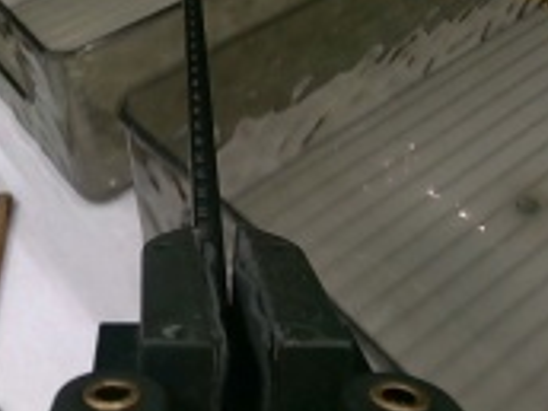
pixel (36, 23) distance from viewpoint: 14 in
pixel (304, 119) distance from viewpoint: 11 in
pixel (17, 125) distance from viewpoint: 12 in
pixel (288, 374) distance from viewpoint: 3 in
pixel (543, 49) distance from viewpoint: 14 in
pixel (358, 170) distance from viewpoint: 12 in
